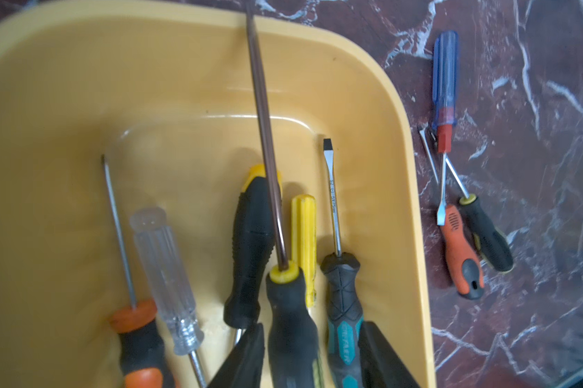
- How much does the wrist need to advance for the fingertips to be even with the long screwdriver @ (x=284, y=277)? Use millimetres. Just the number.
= 14
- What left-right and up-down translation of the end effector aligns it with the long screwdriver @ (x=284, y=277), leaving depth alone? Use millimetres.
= left by 11, up by 14
